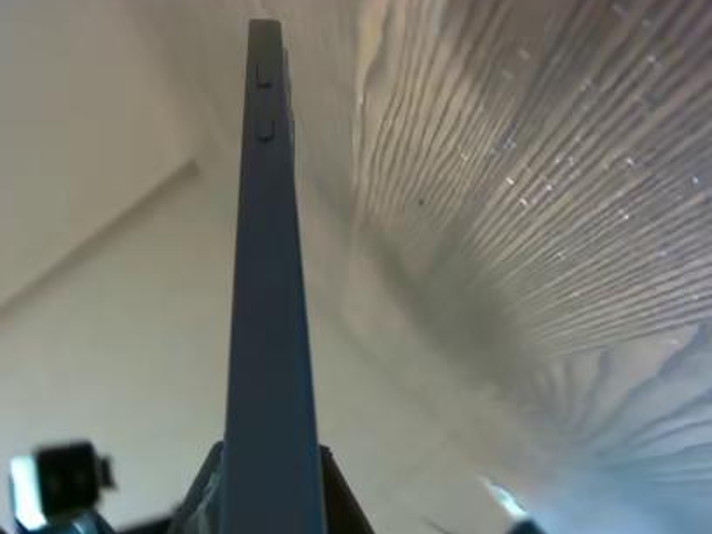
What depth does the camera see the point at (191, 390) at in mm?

851

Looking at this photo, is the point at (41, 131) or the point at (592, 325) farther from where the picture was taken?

point at (41, 131)

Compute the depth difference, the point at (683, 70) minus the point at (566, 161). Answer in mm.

-55

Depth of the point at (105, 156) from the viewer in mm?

744

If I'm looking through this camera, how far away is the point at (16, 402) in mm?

829

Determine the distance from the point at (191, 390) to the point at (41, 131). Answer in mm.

431

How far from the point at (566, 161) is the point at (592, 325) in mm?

98

